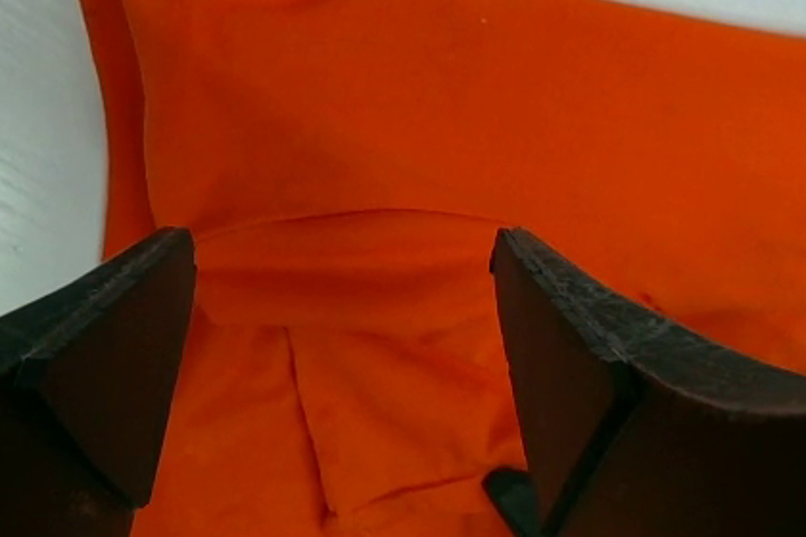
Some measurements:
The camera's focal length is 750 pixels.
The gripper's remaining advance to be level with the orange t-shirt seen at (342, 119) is 0.095 m.
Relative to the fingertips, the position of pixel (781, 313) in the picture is lower.
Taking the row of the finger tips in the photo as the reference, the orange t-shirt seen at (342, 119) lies above it.
